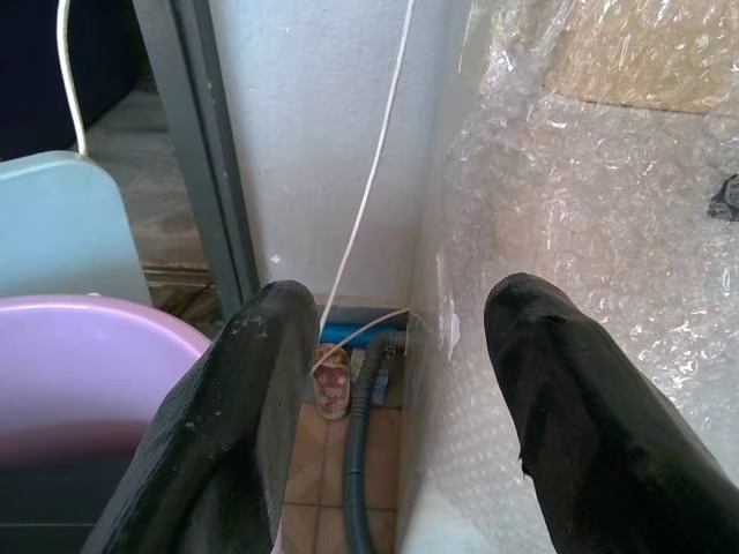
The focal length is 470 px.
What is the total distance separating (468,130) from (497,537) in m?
0.264

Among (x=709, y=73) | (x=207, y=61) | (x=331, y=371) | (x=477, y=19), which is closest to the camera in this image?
(x=709, y=73)

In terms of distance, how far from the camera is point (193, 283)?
106.4 cm

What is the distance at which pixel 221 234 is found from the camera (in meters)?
0.848

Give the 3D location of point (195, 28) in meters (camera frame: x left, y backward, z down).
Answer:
(0.241, -0.623, -0.335)

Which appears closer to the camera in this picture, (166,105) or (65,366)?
(65,366)

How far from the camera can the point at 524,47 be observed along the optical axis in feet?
0.523

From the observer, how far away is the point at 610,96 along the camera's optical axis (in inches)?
5.88

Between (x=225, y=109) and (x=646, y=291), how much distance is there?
70.5cm

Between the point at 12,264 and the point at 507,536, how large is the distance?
0.408 m

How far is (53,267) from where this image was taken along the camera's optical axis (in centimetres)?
37.6

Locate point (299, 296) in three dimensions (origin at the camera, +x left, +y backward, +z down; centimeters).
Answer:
(1.6, -9.7, 0.4)

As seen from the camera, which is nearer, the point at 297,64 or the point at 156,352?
the point at 156,352

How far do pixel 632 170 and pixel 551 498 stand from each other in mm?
127

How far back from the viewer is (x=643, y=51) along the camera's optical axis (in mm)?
140

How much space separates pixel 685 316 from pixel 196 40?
26.49 inches

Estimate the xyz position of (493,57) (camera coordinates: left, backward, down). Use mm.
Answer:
(-44, -173, -82)

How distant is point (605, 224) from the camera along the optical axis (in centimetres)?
17.5

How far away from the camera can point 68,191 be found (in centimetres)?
36.3

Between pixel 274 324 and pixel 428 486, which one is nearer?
pixel 274 324

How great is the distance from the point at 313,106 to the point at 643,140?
0.659 metres

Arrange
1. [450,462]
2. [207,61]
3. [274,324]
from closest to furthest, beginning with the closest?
[274,324], [450,462], [207,61]

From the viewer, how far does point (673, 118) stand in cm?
14.8
